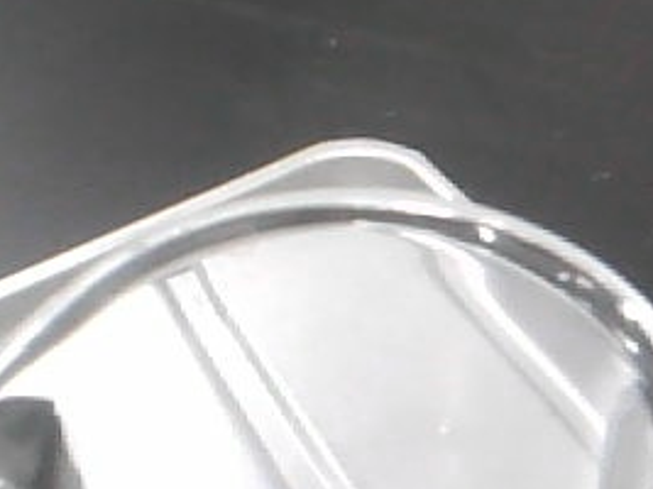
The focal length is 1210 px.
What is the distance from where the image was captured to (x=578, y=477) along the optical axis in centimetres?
17.5

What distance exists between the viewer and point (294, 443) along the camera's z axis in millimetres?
200

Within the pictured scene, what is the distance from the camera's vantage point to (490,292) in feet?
0.421

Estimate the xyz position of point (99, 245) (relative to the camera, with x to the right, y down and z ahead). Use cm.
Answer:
(-4.6, 0.0, 24.4)

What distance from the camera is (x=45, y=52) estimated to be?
30.2cm

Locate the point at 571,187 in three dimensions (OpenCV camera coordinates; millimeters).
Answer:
(51, -12, 249)

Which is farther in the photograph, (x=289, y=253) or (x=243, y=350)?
(x=243, y=350)

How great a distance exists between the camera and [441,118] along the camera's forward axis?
270 mm

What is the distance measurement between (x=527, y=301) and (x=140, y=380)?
104 mm

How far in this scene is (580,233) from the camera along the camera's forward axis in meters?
0.238

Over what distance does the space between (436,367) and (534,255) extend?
0.264 feet

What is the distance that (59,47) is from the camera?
30.3cm

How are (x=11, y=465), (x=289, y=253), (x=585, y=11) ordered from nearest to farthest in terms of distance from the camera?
1. (x=11, y=465)
2. (x=289, y=253)
3. (x=585, y=11)

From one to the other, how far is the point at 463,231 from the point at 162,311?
0.332 feet

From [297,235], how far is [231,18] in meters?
0.181

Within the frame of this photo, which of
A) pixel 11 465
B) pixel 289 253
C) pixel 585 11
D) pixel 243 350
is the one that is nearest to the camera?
pixel 11 465

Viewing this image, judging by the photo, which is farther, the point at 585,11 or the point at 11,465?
the point at 585,11

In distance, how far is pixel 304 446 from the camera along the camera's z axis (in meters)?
0.200

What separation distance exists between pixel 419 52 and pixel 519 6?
0.033 metres

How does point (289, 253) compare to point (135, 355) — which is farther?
point (135, 355)

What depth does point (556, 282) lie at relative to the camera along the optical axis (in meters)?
0.117

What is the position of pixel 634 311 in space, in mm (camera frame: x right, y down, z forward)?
(29, 6, 114)

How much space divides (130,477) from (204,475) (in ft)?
0.042
